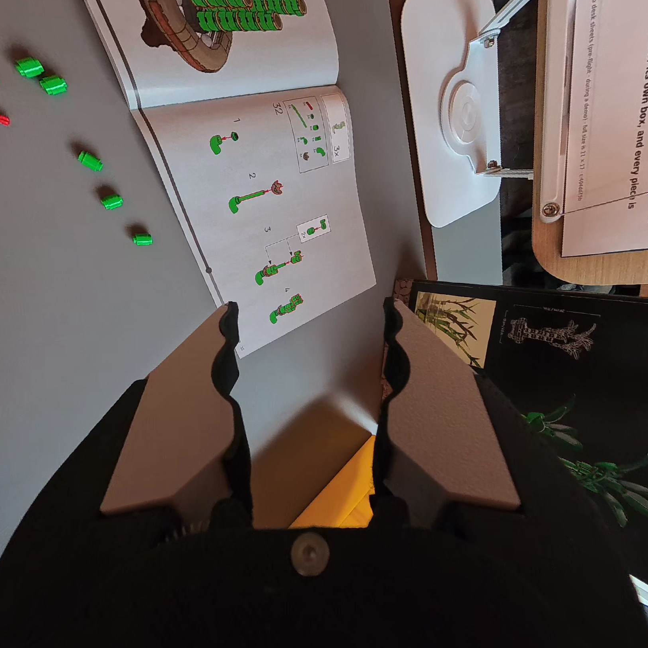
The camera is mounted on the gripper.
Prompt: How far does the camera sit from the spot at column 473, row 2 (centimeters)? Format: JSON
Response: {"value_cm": 36.5}

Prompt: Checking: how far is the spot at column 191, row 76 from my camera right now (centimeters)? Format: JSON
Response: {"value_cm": 21.9}

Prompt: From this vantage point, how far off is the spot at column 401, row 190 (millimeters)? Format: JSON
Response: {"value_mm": 363}

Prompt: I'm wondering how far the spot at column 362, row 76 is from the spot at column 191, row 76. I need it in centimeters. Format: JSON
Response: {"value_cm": 16.6}

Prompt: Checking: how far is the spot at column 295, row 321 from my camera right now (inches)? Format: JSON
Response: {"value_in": 12.4}

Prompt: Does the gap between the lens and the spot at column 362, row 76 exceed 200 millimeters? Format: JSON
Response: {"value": true}

